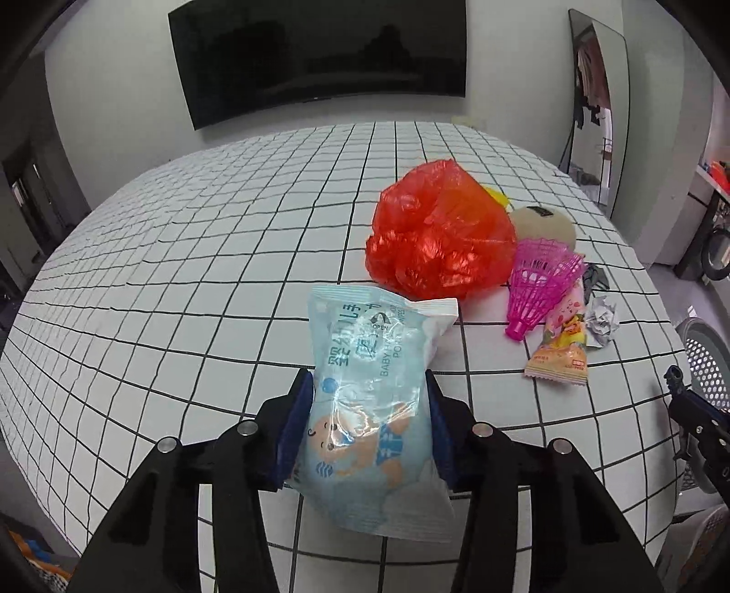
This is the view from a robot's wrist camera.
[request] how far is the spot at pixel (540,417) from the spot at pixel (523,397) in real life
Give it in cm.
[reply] 1.8 centimetres
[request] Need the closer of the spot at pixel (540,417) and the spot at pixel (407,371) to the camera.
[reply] the spot at pixel (407,371)
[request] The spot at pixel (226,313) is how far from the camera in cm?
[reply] 21.0 centimetres
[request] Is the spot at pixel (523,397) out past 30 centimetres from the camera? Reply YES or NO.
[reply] NO
